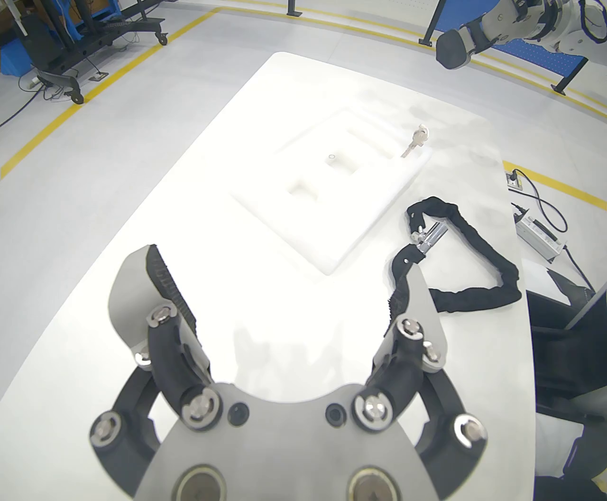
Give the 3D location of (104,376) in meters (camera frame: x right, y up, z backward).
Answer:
(-0.200, -0.132, -0.232)

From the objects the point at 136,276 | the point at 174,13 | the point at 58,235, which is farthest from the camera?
the point at 174,13

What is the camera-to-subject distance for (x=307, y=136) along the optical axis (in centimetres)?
37.9

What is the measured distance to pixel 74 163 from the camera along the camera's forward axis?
3.818 ft

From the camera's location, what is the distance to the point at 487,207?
403 millimetres

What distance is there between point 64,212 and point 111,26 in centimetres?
173.0

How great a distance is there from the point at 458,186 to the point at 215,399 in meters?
0.525

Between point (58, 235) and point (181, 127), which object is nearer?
point (58, 235)

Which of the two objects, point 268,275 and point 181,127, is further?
point 181,127

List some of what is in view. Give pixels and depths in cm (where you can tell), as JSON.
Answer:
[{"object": "chain", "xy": [491, 253]}, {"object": "foam tray", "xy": [332, 222], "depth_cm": 30.7}]

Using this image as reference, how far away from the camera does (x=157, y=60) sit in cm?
170.1

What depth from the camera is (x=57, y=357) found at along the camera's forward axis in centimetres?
23.4

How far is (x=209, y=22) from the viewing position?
6.926 feet

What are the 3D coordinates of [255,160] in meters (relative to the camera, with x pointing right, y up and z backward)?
(-0.052, 0.143, -0.341)

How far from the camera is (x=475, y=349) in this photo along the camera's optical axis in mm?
282

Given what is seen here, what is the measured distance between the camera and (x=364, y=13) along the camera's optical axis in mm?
2139

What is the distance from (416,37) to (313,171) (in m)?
3.032

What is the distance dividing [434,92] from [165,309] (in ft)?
8.032
